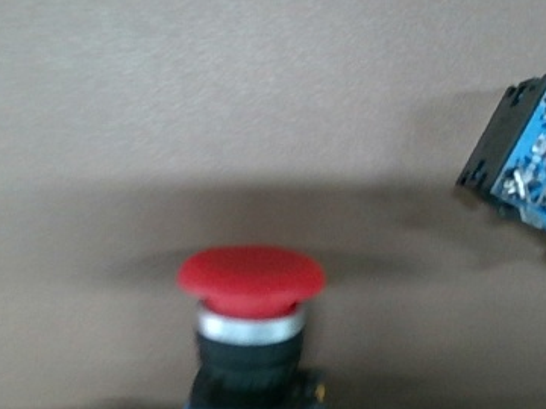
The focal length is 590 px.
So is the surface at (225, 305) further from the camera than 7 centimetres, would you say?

Yes.

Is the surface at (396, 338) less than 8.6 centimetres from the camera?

No.

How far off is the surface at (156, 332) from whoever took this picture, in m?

0.177 metres.

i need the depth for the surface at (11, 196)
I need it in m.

0.172 metres.

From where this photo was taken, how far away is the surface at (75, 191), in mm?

172 millimetres.

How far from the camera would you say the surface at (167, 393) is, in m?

0.179 metres.

